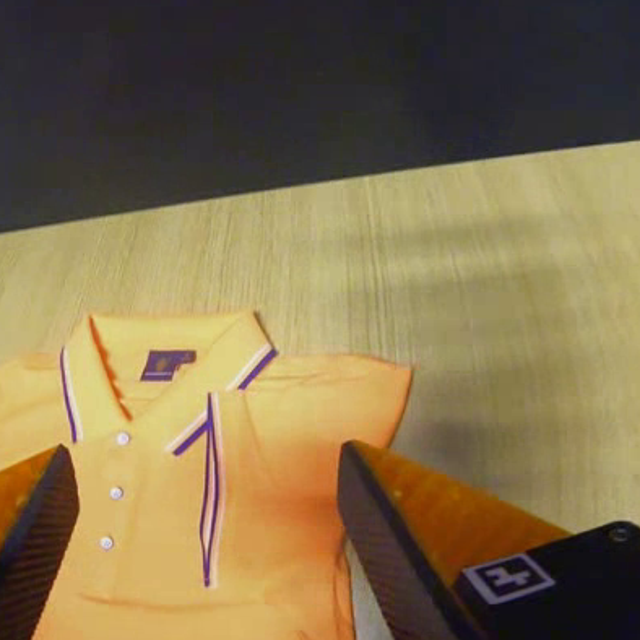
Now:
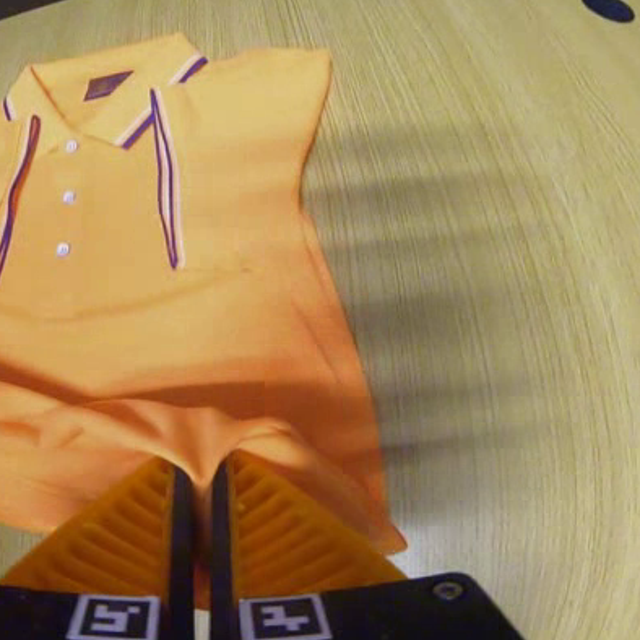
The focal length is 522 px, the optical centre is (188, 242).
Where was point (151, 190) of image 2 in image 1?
[196, 509]
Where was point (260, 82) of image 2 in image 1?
[328, 389]
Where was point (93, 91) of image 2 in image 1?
[152, 369]
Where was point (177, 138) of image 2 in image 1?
[229, 456]
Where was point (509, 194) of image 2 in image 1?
hidden
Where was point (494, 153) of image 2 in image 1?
[558, 498]
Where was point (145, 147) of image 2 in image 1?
[195, 458]
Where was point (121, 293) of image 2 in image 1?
[153, 605]
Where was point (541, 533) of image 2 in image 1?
out of view
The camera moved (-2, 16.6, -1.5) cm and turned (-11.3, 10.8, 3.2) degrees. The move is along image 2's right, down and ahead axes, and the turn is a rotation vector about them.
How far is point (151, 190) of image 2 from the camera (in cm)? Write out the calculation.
In image 1: (196, 509)
Lens distortion: too large to triangulate
Depth by eye ≈ 32.9 cm
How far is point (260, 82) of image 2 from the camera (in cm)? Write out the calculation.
In image 1: (328, 389)
Lens distortion: too large to triangulate
Depth by eye ≈ 34.9 cm
